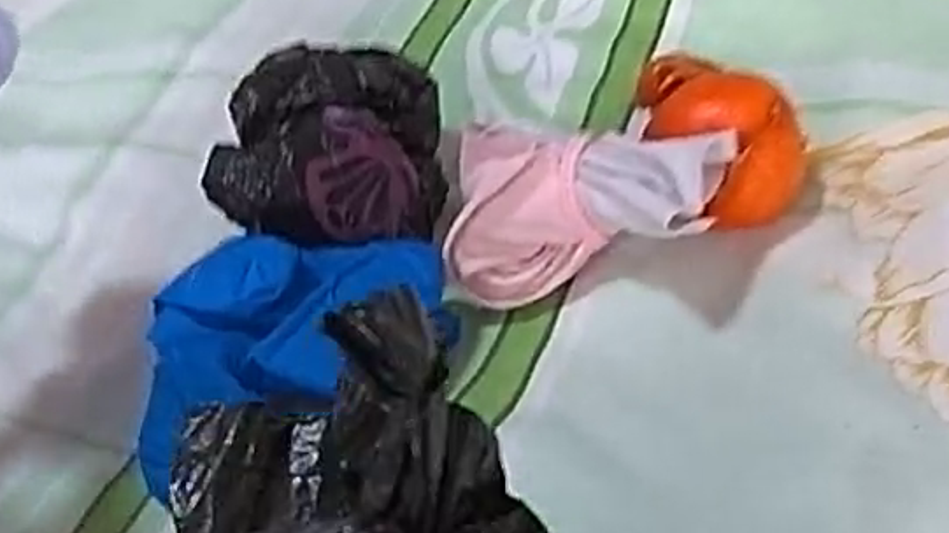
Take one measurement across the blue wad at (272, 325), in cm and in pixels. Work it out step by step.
Real size ≈ 8.8 cm
Edges: (144, 394), (429, 242)
Apparent size = sqrt((429 - 144)^2 + (394 - 242)^2) = 323 px
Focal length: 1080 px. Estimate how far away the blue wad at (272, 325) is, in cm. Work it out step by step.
Depth = focal length * real size / apparent size = 1080 * 8.8 / 323 = 29.4 cm
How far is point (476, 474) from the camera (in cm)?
13.3
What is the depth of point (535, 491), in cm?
25.2
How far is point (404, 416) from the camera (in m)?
0.134
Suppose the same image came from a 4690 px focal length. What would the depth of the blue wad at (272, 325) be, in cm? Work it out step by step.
Depth = focal length * real size / apparent size = 4690 * 8.8 / 323 = 127.8 cm
